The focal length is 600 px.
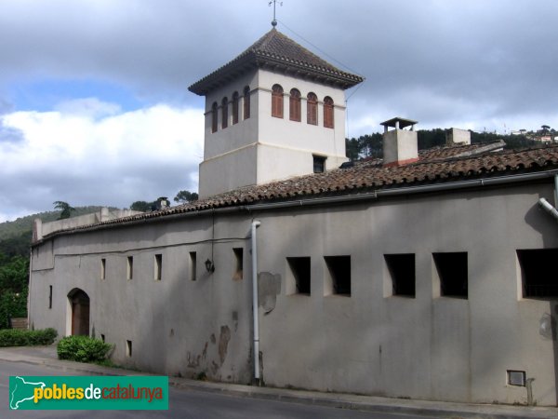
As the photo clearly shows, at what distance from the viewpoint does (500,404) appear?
34.0ft

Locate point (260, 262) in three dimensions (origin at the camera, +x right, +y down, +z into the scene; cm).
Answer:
(-45, 130, 1480)

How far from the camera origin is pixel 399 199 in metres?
12.1

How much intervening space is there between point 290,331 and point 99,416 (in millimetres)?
5030

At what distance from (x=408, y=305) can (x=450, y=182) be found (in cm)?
260

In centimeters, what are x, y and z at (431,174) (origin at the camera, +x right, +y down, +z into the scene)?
(296, -67, 1152)

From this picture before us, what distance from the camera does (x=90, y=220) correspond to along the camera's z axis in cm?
2975

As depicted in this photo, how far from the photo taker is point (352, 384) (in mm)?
12617

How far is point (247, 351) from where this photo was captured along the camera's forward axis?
1495cm

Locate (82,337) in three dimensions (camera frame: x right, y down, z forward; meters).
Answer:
(-7.08, 4.60, 21.45)

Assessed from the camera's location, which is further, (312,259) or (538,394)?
(312,259)

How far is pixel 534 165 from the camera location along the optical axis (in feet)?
33.5

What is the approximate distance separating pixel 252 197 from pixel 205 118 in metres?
11.6

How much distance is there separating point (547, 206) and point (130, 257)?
575 inches

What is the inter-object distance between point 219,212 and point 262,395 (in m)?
5.19

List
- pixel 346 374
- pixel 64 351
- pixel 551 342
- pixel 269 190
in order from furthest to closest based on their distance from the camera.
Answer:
pixel 64 351
pixel 269 190
pixel 346 374
pixel 551 342

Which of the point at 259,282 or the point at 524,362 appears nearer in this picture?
the point at 524,362

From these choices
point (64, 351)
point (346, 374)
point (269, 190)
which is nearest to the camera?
point (346, 374)

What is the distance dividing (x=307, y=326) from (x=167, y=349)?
20.3ft

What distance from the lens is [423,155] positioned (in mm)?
16969

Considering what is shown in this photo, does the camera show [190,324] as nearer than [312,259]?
No

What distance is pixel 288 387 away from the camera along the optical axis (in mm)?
13812

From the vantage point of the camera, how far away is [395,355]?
1194 centimetres
